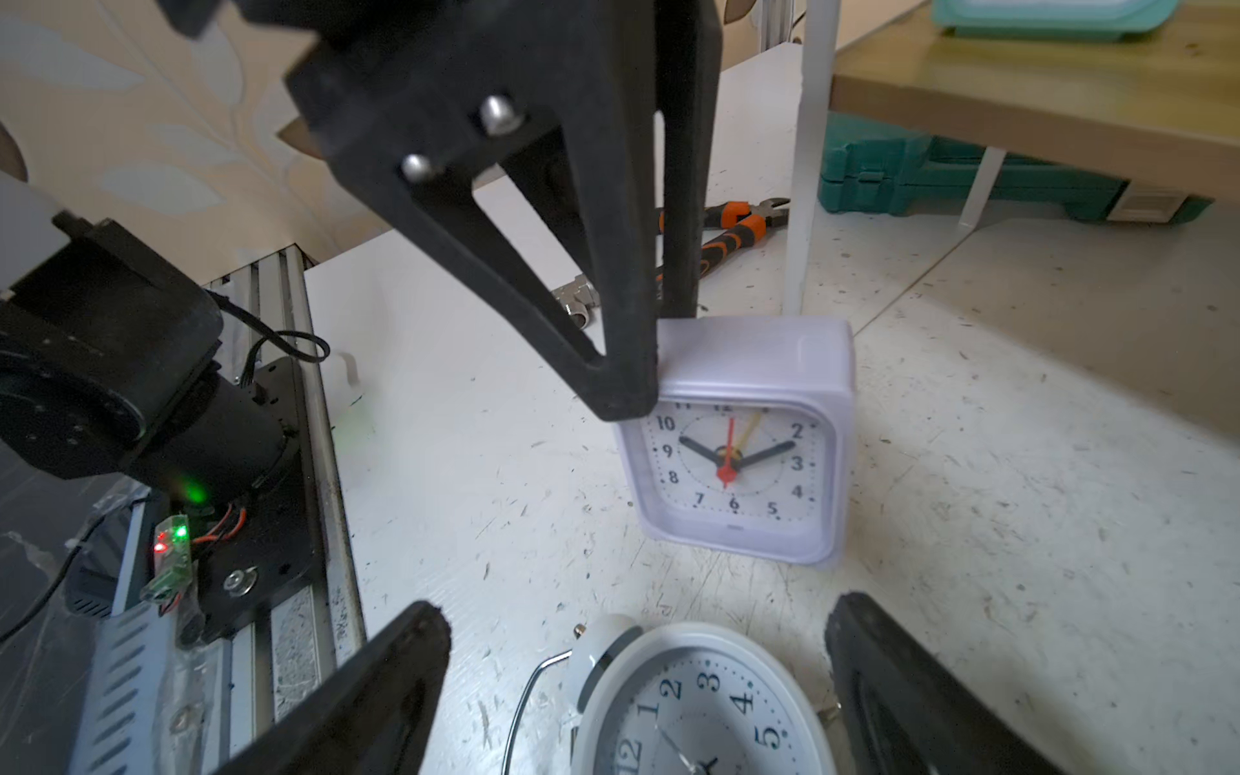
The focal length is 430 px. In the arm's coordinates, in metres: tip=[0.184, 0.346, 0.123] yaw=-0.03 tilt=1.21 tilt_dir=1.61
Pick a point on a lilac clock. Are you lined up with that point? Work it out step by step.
Lilac clock: at (744, 456)
Spot straight below the gripper: (669, 690)
Error right in the image ≈ 0.030 m
Error up in the image ≈ 0.038 m
Image right, in the arm's axes = (cos(yaw), sin(yaw)) = (cos(-0.03), sin(-0.03)) = (1.000, -0.030)
Image up, in the arm's axes = (-sin(yaw), cos(yaw)) = (0.030, 1.000)
Move = error right × image right + error up × image up = 0.030 × (1.000, -0.030) + 0.038 × (0.030, 1.000) = (0.031, 0.037) m
Goal = tip + move = (0.184, 0.346) + (0.031, 0.037) = (0.215, 0.383) m
Distance to move = √(0.031² + 0.037²) = 0.048 m
Lined up (within 0.02 m)? 0.048 ≥ 0.02, so no
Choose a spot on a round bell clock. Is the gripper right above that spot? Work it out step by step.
Round bell clock: at (697, 711)
Spot straight below the gripper: (669, 690)
Error right in the image ≈ 0.009 m
Error up in the image ≈ -0.005 m
Image right, in the arm's axes = (cos(yaw), sin(yaw)) = (cos(-0.03), sin(-0.03)) = (1.000, -0.030)
Image up, in the arm's axes = (-sin(yaw), cos(yaw)) = (0.030, 1.000)
Move = error right × image right + error up × image up = 0.009 × (1.000, -0.030) + (-0.005) × (0.030, 1.000) = (0.009, -0.005) m
Goal = tip + move = (0.184, 0.346) + (0.009, -0.005) = (0.193, 0.341) m
Distance to move = √(0.009² + (-0.005)²) = 0.010 m
Lined up (within 0.02 m)? 0.010 < 0.02, so yes
